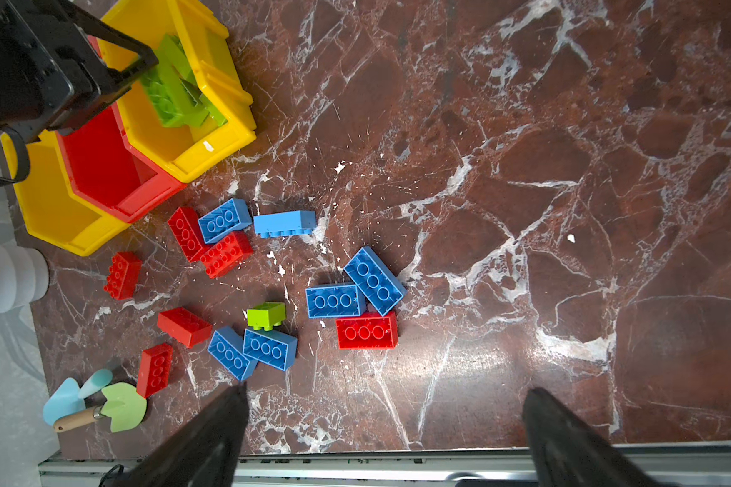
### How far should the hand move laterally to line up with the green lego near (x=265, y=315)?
0.132 meters to the left

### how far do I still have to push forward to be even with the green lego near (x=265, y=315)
0.197 meters

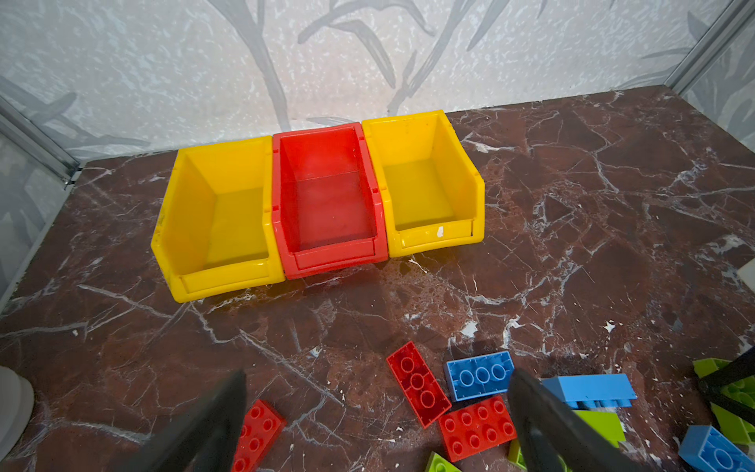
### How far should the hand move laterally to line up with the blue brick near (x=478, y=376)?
0.103 meters to the right

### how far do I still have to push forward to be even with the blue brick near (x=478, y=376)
0.112 meters

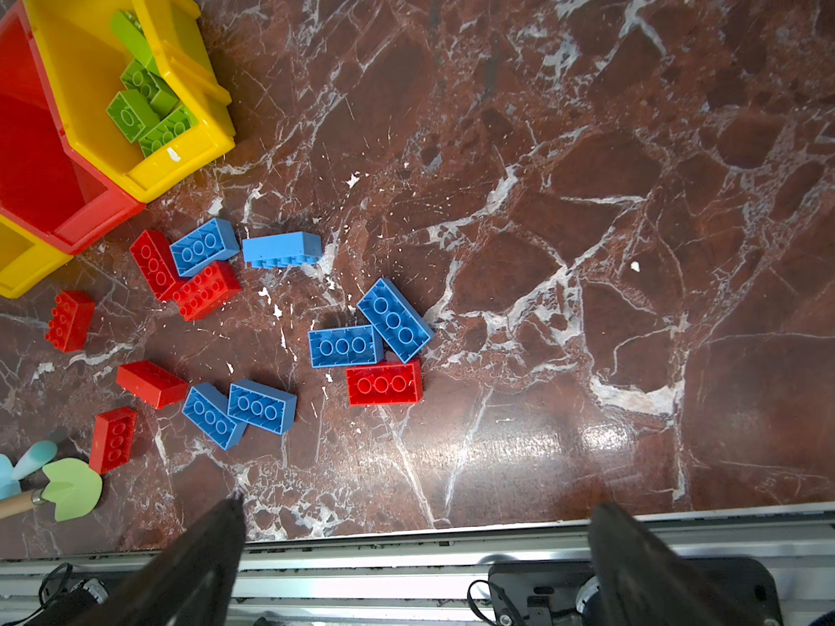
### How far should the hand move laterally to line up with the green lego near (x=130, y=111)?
0.262 meters to the left

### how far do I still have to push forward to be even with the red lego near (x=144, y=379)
0.248 meters

